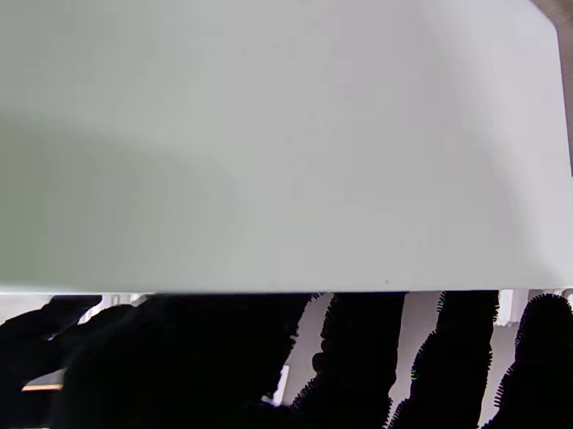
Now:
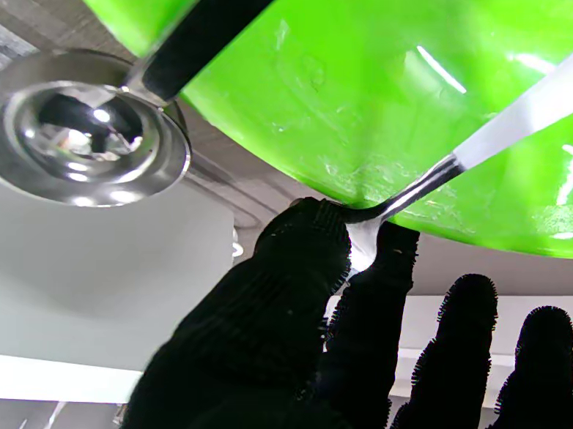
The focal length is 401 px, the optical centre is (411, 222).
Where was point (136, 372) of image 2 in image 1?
[550, 210]
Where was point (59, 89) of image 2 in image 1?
out of view
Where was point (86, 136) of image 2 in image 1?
out of view
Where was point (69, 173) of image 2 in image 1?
out of view
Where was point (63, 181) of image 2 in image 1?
out of view
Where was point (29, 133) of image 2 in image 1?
out of view
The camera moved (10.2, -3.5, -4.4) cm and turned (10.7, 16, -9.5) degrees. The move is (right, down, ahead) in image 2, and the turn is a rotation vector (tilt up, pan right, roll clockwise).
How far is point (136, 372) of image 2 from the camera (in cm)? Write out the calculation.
Same point in image 1: (550, 210)
Lens distortion: small
Corrected for the turn = (550, 210) rotated by (-10.7, -16, 9.5) degrees = (428, 297)
Parallax in x = 428 - 136 = 292 px
Pixels from centre = 428 - 411 = 17 px
Depth = (focal length × move right - pixels from centre × move ahead) / parallax = (401 × 10.2 - 17 × (-4.4)) / 292 = (4090.2 - (-74.8)) / 292 = 4165 / 292 = 14.3 cm
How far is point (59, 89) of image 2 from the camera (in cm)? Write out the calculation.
Same point in image 1: out of view, so can't triangulate
Estimated depth ≈ 6.6 cm
